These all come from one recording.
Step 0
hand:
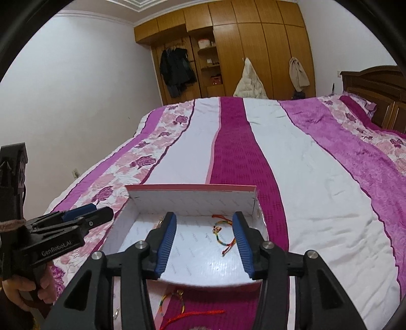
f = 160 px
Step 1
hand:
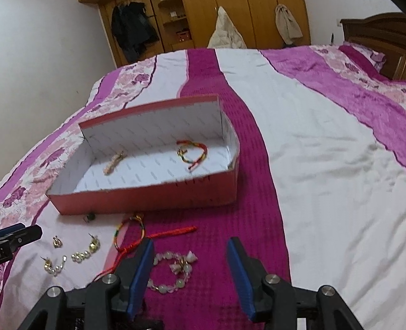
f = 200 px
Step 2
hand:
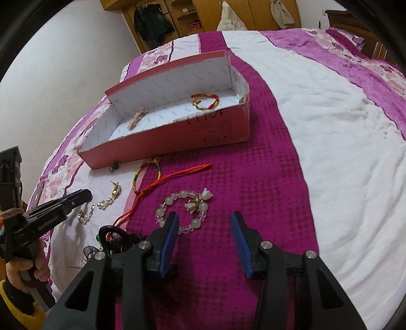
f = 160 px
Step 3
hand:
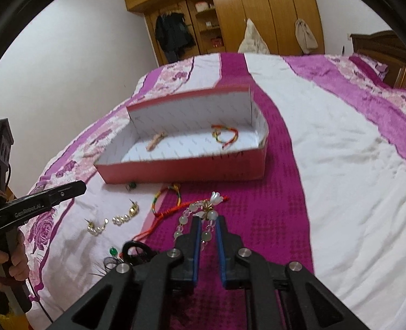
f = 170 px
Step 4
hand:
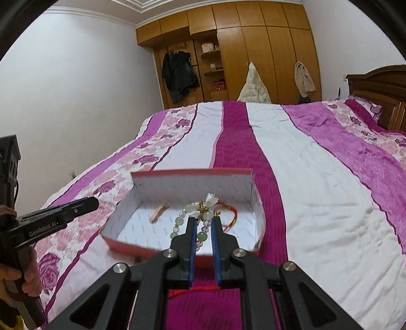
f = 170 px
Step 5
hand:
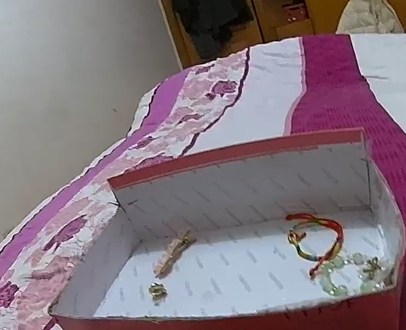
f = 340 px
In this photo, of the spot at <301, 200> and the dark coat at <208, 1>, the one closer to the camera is the spot at <301, 200>.
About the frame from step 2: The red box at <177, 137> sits 17.0 cm from the camera.
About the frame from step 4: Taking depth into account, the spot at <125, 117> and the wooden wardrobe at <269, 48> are 241.5 cm apart.
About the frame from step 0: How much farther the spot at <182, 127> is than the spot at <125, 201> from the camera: 54.4 cm.
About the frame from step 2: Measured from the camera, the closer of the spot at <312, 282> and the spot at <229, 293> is the spot at <312, 282>.
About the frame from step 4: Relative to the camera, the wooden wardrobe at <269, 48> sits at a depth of 189.9 cm.
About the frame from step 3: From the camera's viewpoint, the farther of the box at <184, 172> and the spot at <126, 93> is the spot at <126, 93>.
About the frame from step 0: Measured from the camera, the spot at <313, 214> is 25.7 cm away.
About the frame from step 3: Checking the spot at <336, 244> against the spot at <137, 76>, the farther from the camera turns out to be the spot at <137, 76>.
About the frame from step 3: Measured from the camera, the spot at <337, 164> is 18.4 cm away.
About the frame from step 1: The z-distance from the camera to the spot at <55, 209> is 26.1 cm.
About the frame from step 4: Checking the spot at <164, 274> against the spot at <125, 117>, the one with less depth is the spot at <164, 274>.
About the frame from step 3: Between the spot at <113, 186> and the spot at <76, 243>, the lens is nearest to the spot at <76, 243>.
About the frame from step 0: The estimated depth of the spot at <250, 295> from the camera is 16.9 cm.
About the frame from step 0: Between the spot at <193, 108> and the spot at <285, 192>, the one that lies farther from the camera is the spot at <193, 108>.
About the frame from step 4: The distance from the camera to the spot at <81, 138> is 145.2 cm.
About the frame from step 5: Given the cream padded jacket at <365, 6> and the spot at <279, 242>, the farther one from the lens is the cream padded jacket at <365, 6>.
